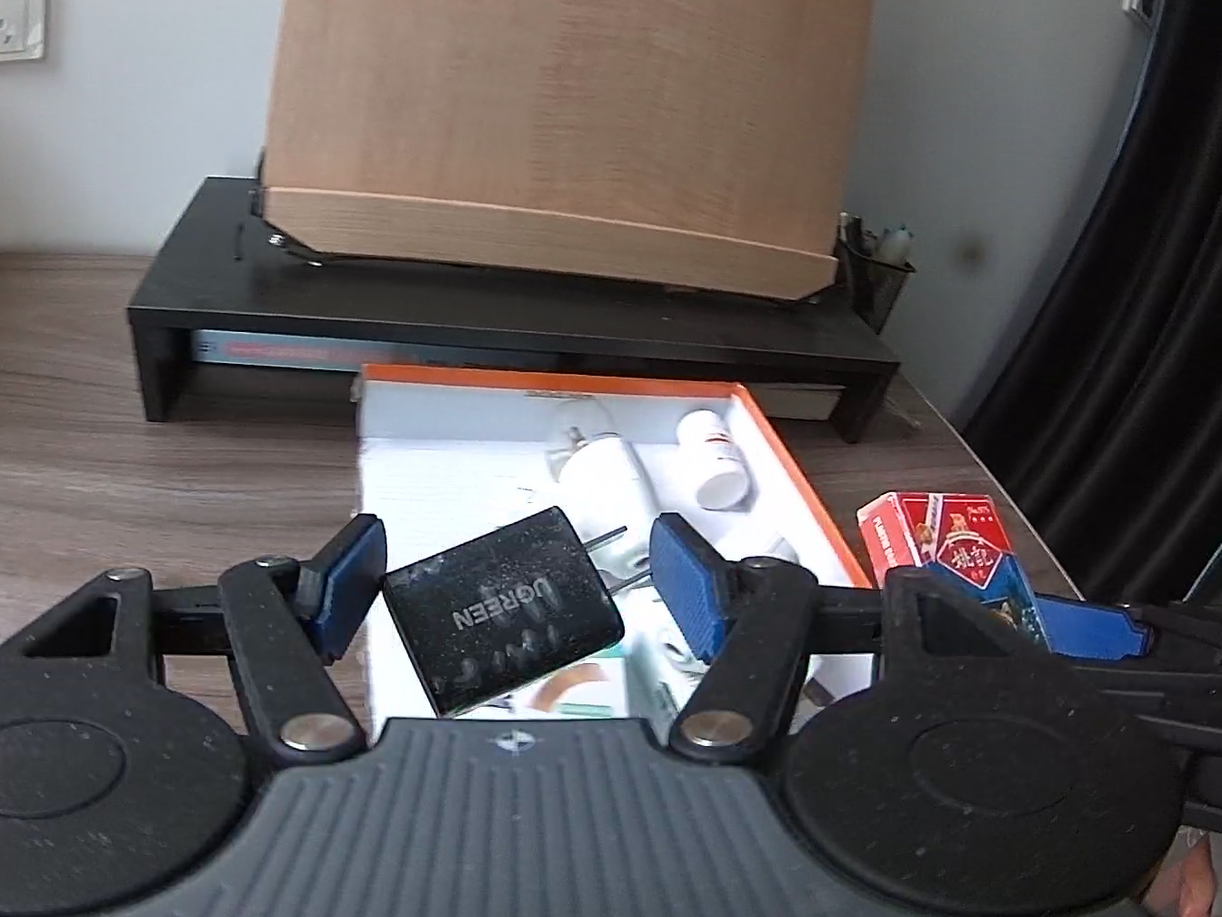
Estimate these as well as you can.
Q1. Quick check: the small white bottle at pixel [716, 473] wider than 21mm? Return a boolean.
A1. true

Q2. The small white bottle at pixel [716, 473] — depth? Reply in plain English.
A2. About 363mm.

